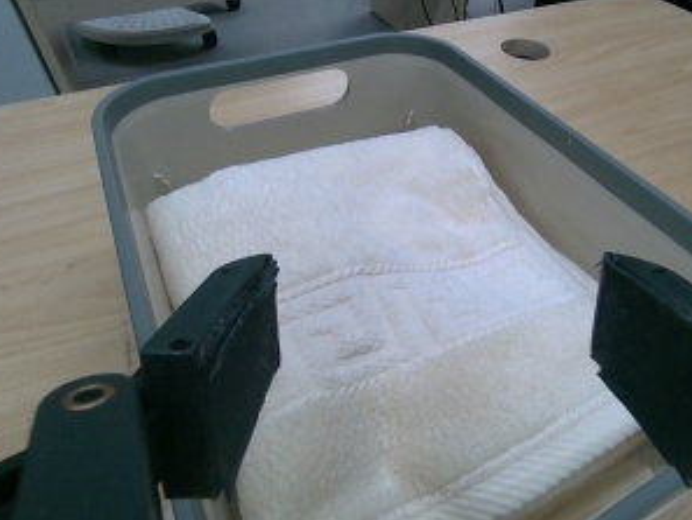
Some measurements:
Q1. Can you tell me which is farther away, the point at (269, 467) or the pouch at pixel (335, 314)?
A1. Not in frame

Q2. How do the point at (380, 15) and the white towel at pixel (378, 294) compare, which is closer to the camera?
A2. white towel at pixel (378, 294)

